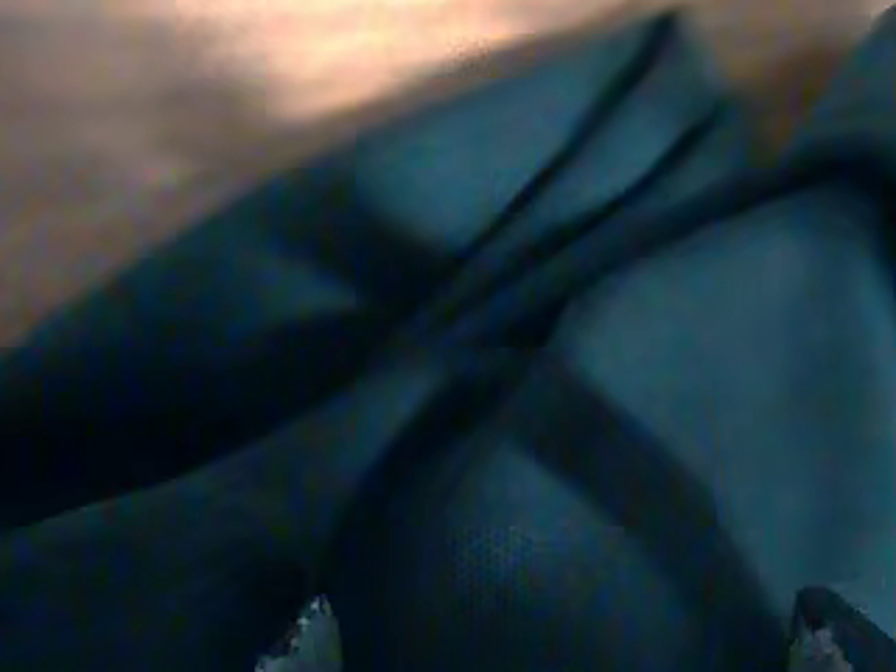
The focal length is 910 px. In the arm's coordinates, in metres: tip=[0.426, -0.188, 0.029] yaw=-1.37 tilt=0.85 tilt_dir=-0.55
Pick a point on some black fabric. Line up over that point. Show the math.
Black fabric: pixel (569, 382)
Spot straight below the gripper: (383, 593)
Offset right in the picture ≈ 0.029 m
Offset up in the picture ≈ 0.029 m
Picture right, in the arm's axes = (cos(yaw), sin(yaw)) = (cos(-1.37), sin(-1.37)) = (0.199, -0.980)
Picture up, in the arm's axes = (-sin(yaw), cos(yaw)) = (0.980, 0.199)
Move = offset right × picture right + offset up × picture up = 0.029 × (0.199, -0.980) + 0.029 × (0.980, 0.199) = (0.034, -0.023) m
Target = tip + move = (0.426, -0.188) + (0.034, -0.023) = (0.460, -0.211) m
Length of the move = √(0.034² + (-0.023)²) = 0.041 m
Lined up before the move (within 0.02 m)? 0.041 ≥ 0.02, so no
